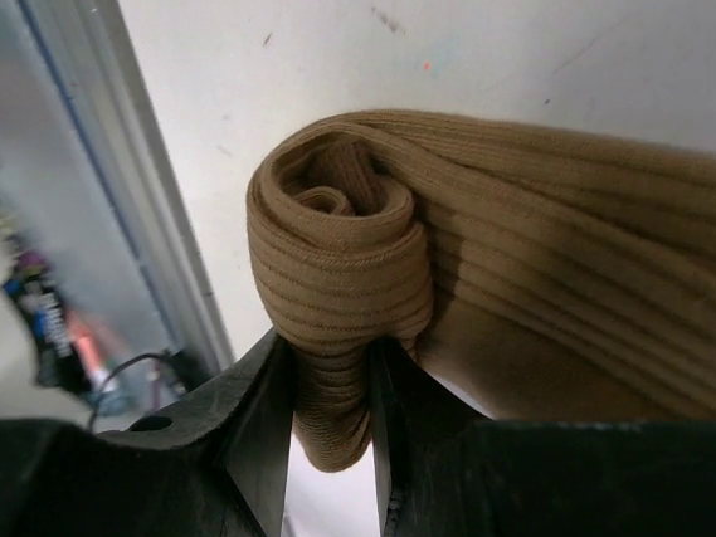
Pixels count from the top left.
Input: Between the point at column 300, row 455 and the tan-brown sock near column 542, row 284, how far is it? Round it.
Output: About 0.26 meters.
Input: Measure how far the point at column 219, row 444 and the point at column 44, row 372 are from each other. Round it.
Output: About 0.81 meters.
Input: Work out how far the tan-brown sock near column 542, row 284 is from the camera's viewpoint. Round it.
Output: About 0.10 meters.
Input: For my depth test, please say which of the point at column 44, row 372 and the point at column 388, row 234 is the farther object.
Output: The point at column 44, row 372.
